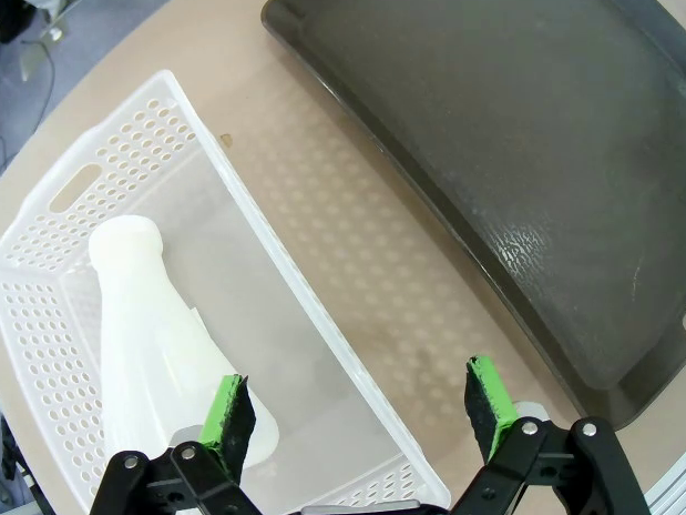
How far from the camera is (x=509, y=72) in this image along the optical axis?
251mm

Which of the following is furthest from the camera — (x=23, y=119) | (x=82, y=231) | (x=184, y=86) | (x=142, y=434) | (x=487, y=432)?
(x=23, y=119)

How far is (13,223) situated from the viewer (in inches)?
8.50

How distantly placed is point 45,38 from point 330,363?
7.440ft

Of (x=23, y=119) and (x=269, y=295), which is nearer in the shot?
(x=269, y=295)

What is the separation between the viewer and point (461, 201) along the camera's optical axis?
0.246m

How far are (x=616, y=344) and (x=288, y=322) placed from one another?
22.0 cm

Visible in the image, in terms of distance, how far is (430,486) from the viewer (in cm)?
16.0

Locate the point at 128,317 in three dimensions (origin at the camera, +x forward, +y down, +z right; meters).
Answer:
(0.207, 0.034, -0.124)

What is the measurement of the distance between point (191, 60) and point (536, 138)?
27.8 cm

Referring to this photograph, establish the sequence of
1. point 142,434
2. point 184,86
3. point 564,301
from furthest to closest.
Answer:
point 184,86 > point 564,301 > point 142,434

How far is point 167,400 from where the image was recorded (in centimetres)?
18.0

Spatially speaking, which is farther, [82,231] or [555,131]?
[82,231]

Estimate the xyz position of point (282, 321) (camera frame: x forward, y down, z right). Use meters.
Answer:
(0.256, 0.041, -0.039)

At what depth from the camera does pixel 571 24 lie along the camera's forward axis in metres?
0.247

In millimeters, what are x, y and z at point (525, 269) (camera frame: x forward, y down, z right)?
(234, 7, 115)

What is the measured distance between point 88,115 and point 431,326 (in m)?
0.350

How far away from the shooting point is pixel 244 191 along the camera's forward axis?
0.192 m

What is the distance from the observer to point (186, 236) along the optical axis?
0.273 meters

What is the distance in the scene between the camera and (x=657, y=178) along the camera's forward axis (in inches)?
8.83

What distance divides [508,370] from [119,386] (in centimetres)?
23.0

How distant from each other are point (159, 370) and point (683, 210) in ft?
1.184
